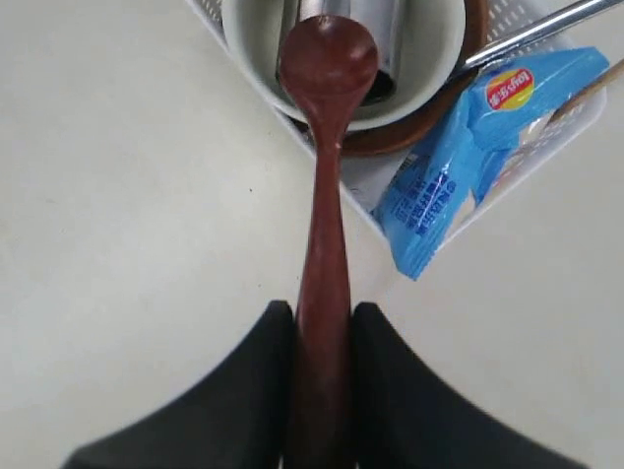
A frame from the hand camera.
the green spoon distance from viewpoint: green spoon not found
farthest of the spot at pixel (411, 411) and the spot at pixel (222, 74): the spot at pixel (222, 74)
wooden spoon visible: yes
real distance the spot at pixel (286, 371) to the spot at pixel (28, 130): 33.1 centimetres
